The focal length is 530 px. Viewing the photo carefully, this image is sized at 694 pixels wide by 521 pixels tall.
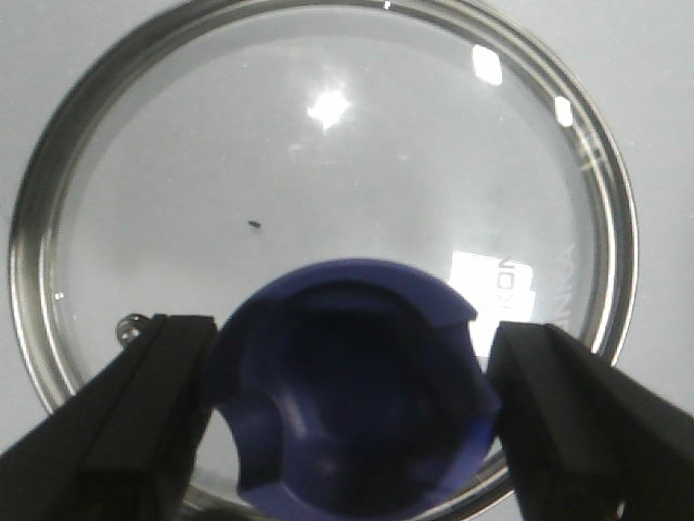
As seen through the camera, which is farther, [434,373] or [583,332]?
[583,332]

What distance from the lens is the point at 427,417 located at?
9.7 cm

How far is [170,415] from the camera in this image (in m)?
0.08

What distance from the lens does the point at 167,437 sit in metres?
0.08

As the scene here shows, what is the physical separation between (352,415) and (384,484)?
1.3 centimetres

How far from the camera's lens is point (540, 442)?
0.08m

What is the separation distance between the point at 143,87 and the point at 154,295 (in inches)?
2.23

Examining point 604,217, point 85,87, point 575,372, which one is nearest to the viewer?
point 575,372

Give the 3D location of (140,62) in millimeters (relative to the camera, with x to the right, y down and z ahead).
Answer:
(-51, -43, 133)

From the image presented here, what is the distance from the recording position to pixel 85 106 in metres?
0.13

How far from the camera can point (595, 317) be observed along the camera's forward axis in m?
0.17

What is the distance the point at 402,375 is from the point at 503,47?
0.09m

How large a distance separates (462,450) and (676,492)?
35mm

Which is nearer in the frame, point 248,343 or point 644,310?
point 248,343

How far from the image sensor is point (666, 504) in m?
0.07

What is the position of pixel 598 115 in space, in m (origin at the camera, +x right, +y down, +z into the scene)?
(0.068, -0.033, 0.146)

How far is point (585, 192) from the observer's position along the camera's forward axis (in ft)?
0.51

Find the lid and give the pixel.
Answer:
(325, 217)
